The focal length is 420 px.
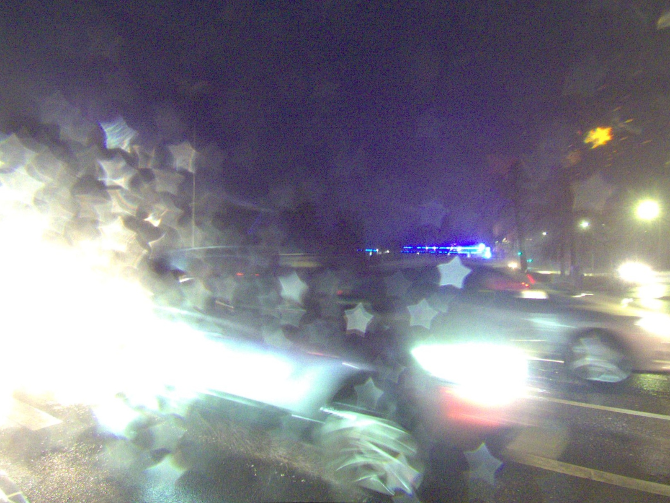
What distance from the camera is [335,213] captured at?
41.7 meters

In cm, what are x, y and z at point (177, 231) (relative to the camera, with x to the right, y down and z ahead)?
(-2196, -268, 5688)

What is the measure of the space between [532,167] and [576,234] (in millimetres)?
8994

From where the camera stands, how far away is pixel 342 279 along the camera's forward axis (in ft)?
13.7

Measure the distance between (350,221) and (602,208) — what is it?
2111 centimetres

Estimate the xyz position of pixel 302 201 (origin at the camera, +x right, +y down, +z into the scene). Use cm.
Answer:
(-349, -505, 4327)

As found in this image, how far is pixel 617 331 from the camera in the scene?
4.85 meters

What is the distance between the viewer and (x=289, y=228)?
4272cm

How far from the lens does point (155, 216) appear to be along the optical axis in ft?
174

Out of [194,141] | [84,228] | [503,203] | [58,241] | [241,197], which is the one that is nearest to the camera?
[194,141]

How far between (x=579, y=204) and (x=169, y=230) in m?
48.0

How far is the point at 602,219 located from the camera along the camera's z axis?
116 feet

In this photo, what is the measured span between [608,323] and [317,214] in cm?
4005

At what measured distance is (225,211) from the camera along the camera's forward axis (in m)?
48.8

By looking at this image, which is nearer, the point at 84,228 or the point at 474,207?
the point at 474,207

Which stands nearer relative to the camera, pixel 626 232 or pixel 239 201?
pixel 626 232

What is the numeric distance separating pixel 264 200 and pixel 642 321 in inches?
1732

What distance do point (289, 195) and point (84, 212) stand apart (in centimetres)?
3681

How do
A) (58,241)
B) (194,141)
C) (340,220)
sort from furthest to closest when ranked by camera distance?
(58,241) > (340,220) > (194,141)

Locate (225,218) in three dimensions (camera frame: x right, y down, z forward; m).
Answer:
(-13.30, -3.87, 49.63)

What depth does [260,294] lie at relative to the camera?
429cm

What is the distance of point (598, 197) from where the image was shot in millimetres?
35738
